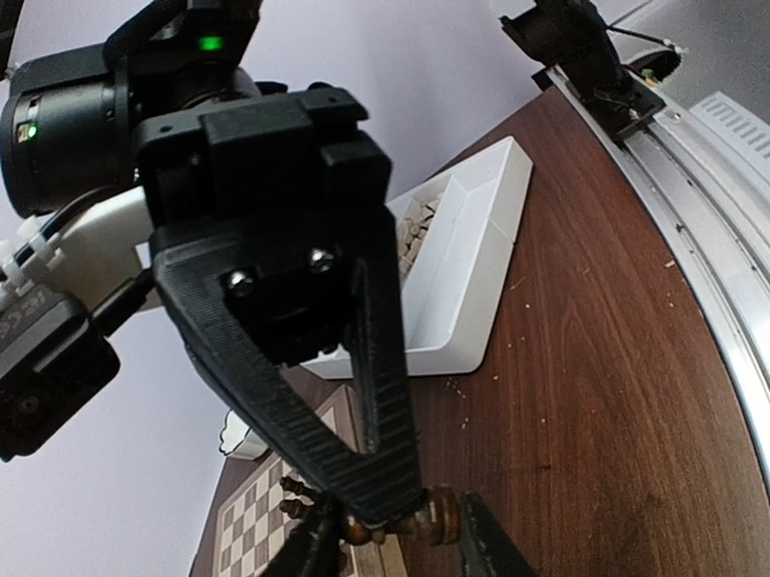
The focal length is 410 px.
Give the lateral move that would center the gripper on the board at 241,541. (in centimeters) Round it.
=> Maybe 18 centimeters to the left.
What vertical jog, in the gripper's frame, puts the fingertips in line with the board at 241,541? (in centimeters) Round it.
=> It's 32 centimeters down.
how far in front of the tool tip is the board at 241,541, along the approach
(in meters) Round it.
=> 0.17 meters more.
